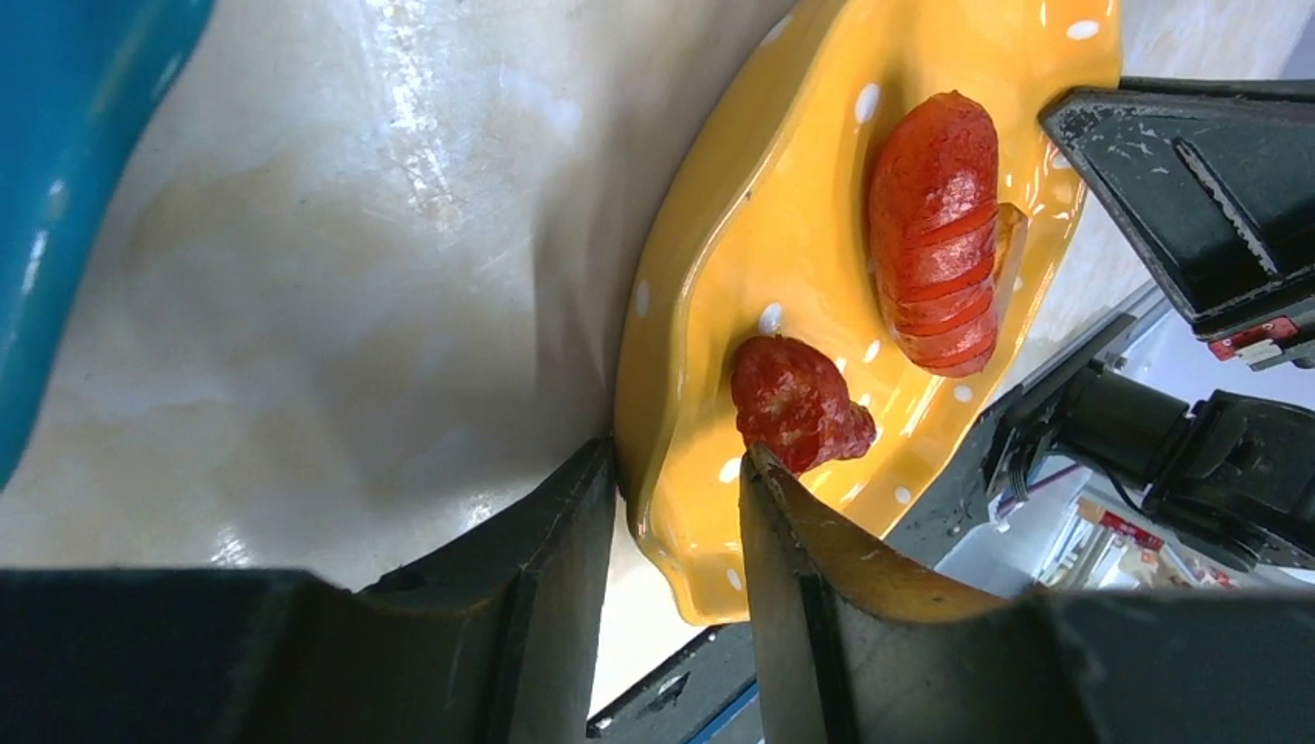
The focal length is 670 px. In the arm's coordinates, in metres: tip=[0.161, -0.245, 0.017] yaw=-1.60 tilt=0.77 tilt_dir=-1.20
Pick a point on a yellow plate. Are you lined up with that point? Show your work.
Yellow plate: pixel (755, 251)
Going straight down, the gripper lands at: (663, 455)
Error right in the image ≈ 0.028 m
Error up in the image ≈ 0.040 m
Image right, in the arm's axes = (cos(yaw), sin(yaw)) = (cos(-1.60), sin(-1.60)) = (-0.029, -1.000)
Image up, in the arm's axes = (-sin(yaw), cos(yaw)) = (1.000, -0.029)
Move = error right · image right + error up · image up = 0.028 · (-0.029, -1.000) + 0.040 · (1.000, -0.029) = (0.039, -0.029) m
New position = tip + move = (0.161, -0.245) + (0.039, -0.029) = (0.200, -0.274) m
Distance to move = √(0.039² + (-0.029)²) = 0.049 m
Lined up (within 0.02 m)? 0.049 ≥ 0.02, so no
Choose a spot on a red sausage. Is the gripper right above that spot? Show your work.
Red sausage: pixel (934, 210)
Going straight down, the gripper lands at: (663, 455)
Error right in the image ≈ 0.062 m
Error up in the image ≈ 0.047 m
Image right, in the arm's axes = (cos(yaw), sin(yaw)) = (cos(-1.60), sin(-1.60)) = (-0.029, -1.000)
Image up, in the arm's axes = (-sin(yaw), cos(yaw)) = (1.000, -0.029)
Move = error right · image right + error up · image up = 0.062 · (-0.029, -1.000) + 0.047 · (1.000, -0.029) = (0.045, -0.063) m
New position = tip + move = (0.161, -0.245) + (0.045, -0.063) = (0.206, -0.308) m
Distance to move = √(0.045² + (-0.063)²) = 0.077 m
Lined up (within 0.02 m)? 0.077 ≥ 0.02, so no
